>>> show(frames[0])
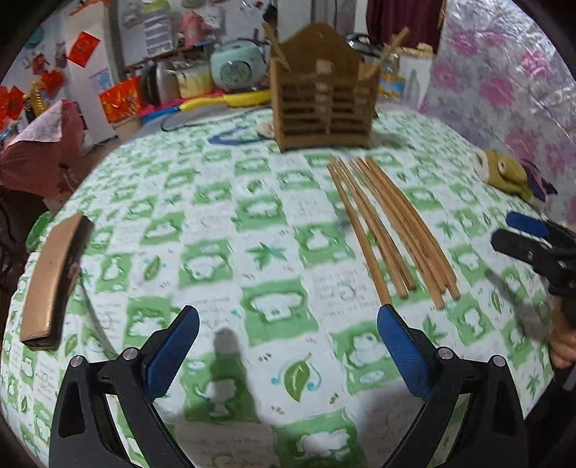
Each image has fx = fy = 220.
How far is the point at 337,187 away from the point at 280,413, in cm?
21.4 centimetres.

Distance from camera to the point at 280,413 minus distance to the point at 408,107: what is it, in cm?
-51.2 centimetres.

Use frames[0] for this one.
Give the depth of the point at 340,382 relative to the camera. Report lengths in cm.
10.5 centimetres.

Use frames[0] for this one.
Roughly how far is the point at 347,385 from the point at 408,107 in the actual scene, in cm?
86.7 centimetres.

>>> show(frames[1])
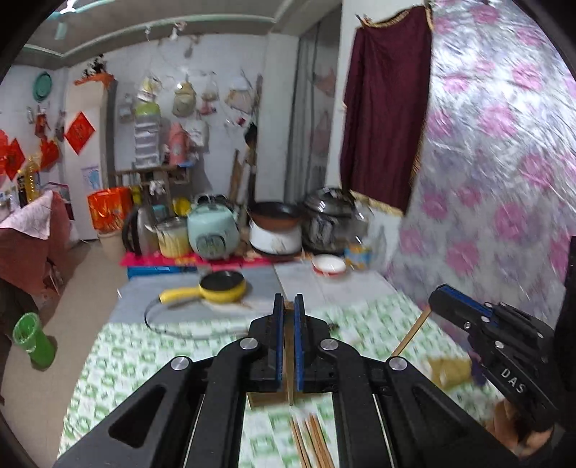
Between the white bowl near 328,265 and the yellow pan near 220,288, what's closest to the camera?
The yellow pan.

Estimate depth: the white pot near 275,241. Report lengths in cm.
88.5 centimetres.

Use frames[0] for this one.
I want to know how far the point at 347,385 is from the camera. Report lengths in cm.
10.3 centimetres.

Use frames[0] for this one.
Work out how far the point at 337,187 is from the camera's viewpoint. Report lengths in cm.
23.1 centimetres.

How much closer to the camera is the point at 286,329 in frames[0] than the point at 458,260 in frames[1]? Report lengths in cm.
39.9 centimetres.

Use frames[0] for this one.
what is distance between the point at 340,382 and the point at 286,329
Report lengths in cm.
4.6 centimetres.

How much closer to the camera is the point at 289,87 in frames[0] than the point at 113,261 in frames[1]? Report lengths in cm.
125.2 centimetres.

